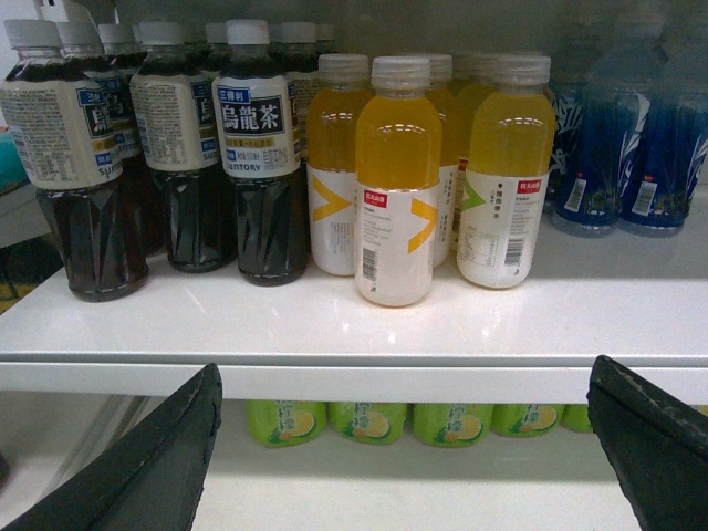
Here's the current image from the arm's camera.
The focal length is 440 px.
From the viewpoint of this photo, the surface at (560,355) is 31.6 cm away.
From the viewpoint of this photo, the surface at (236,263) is 43.2 cm away.
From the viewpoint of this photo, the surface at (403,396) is 32.0 cm away.
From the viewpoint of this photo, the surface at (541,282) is 39.7 cm away.
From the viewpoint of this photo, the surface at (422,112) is 30.1 cm away.
